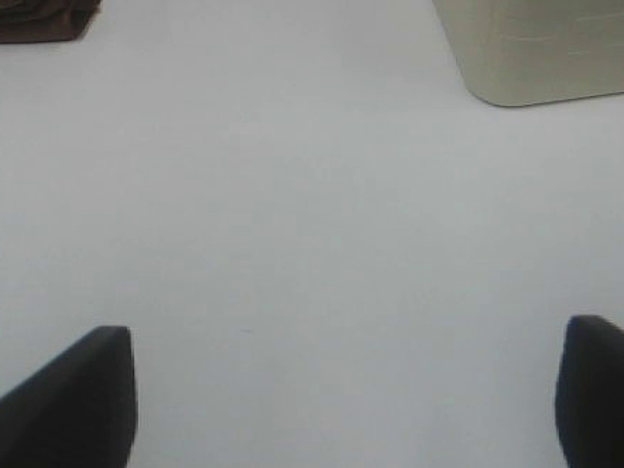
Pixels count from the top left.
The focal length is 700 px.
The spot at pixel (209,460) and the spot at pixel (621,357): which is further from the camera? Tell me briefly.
The spot at pixel (209,460) is the farther one.

